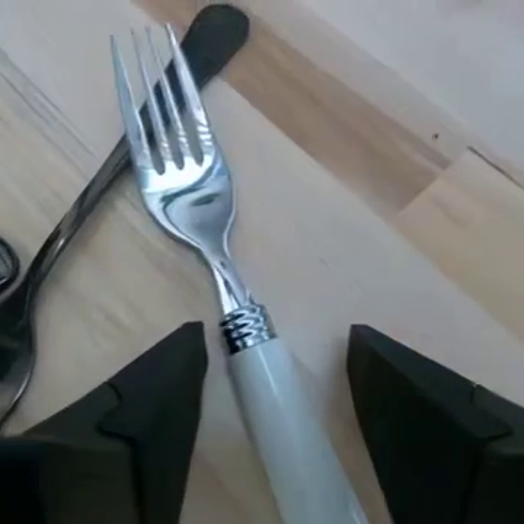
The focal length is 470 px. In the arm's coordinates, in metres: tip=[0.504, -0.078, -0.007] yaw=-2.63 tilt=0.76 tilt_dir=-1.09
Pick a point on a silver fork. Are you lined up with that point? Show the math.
Silver fork: pixel (182, 169)
Going straight down, the gripper lands at: (277, 345)
Gap right in the picture ≈ -0.022 m
Gap up in the picture ≈ 0.036 m
Picture right, in the arm's axes = (cos(yaw), sin(yaw)) = (cos(-2.63), sin(-2.63)) = (-0.872, -0.490)
Picture up, in the arm's axes = (-sin(yaw), cos(yaw)) = (0.490, -0.872)
Move = gap right · picture right + gap up · picture up = -0.022 · (-0.872, -0.490) + 0.036 · (0.490, -0.872) = (0.037, -0.021) m
Target = tip + move = (0.504, -0.078) + (0.037, -0.021) = (0.541, -0.099) m
Length of the move = √(0.037² + (-0.021)²) = 0.043 m
Lined up (within 0.02 m)? 0.043 ≥ 0.02, so no
